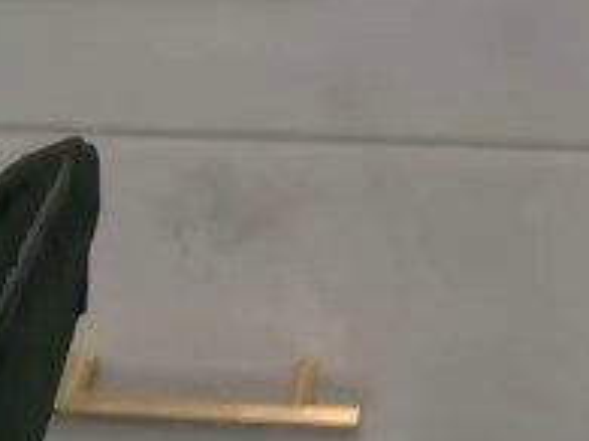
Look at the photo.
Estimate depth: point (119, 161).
approx. 38.0 cm
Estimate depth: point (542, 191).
approx. 36.7 cm
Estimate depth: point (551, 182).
approx. 36.3 cm
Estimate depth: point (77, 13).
approx. 33.9 cm
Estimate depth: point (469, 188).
approx. 37.0 cm
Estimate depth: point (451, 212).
approx. 37.9 cm
